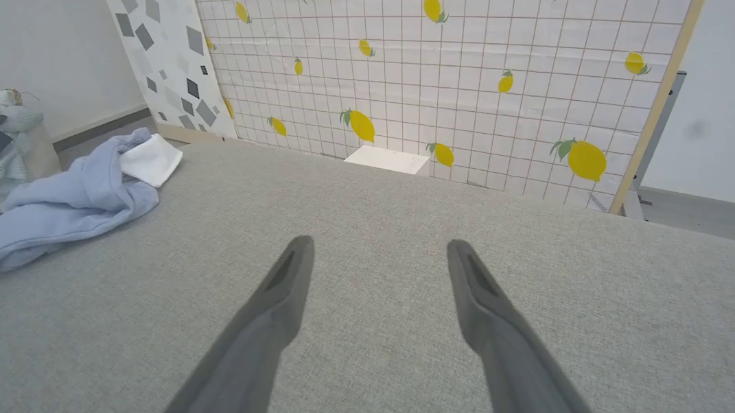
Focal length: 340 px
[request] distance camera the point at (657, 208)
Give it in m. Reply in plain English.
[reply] Along the camera's viewing axis, the point at (657, 208) is 0.890 m out.
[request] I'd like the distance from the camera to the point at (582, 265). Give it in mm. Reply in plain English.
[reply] Measured from the camera, the point at (582, 265) is 273 mm away.
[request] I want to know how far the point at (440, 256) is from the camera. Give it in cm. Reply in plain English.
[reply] The estimated depth of the point at (440, 256) from the camera is 28.8 cm.
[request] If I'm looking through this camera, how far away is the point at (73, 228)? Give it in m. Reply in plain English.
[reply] Relative to the camera, the point at (73, 228) sits at a depth of 0.333 m.
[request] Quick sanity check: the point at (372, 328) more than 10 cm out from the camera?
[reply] Yes
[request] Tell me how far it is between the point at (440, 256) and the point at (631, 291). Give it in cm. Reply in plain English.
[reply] The distance of the point at (440, 256) from the point at (631, 291) is about 14.3 cm.
